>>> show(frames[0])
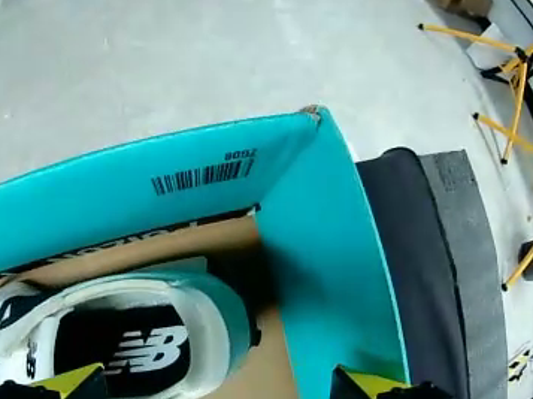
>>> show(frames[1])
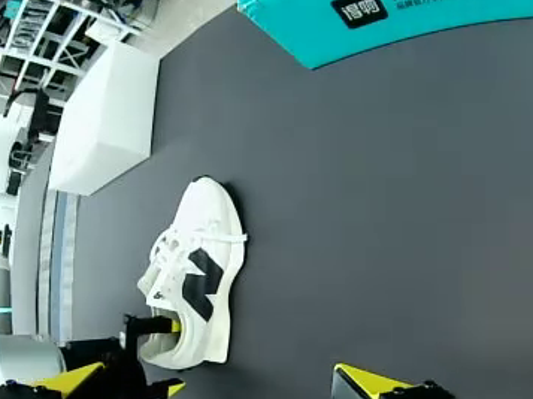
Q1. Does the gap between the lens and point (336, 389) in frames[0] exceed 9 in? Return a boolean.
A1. false

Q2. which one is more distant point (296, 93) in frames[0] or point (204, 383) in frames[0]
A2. point (296, 93) in frames[0]

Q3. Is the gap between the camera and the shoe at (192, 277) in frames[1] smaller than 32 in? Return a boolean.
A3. true

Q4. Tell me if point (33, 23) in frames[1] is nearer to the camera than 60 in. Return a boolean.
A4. false

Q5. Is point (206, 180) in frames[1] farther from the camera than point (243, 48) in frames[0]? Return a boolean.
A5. false

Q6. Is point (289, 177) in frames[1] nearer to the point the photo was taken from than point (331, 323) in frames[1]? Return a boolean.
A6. false

